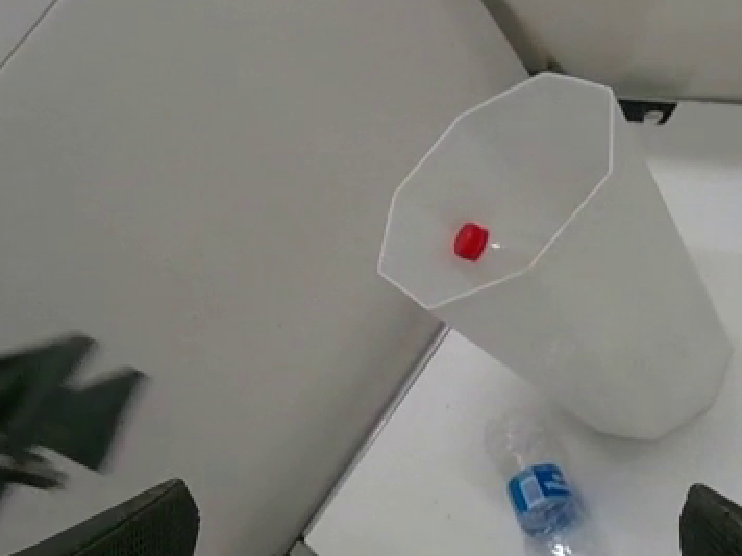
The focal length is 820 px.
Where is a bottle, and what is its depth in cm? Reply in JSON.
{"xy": [549, 513], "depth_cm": 75.4}
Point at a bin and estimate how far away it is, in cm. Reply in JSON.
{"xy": [617, 325], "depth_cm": 62.5}
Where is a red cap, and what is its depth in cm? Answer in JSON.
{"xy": [470, 242], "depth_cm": 72.6}
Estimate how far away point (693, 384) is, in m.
0.724
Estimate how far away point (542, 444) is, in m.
0.846
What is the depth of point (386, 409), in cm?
109.9
